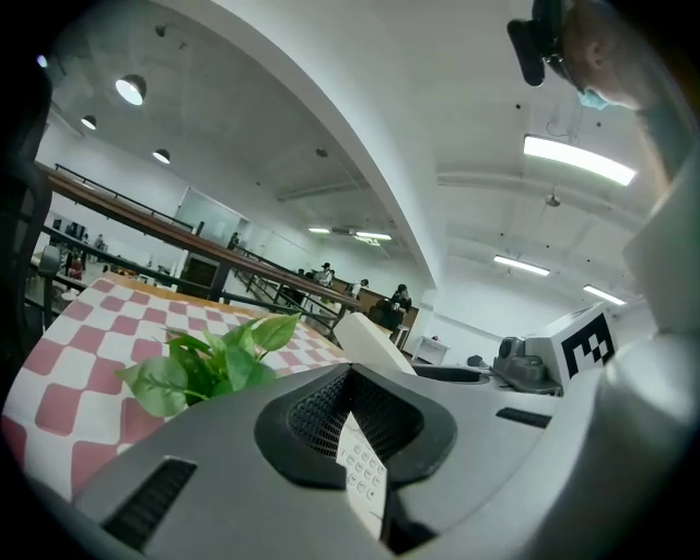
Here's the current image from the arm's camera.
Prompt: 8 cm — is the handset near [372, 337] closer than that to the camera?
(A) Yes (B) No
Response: B

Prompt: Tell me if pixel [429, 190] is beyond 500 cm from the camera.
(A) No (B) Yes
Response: A

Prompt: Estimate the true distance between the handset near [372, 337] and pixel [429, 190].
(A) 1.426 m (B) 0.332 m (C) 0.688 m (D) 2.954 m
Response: D

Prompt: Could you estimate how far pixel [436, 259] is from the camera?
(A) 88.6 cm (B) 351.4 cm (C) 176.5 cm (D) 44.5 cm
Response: B

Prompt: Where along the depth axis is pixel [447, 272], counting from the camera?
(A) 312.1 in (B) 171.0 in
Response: B

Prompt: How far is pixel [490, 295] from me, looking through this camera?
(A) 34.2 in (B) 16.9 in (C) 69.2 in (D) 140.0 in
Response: D

